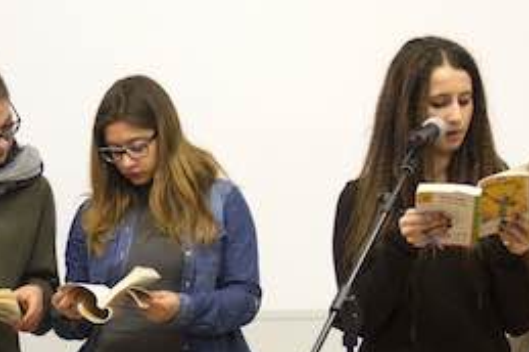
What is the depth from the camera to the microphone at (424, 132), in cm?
300.6
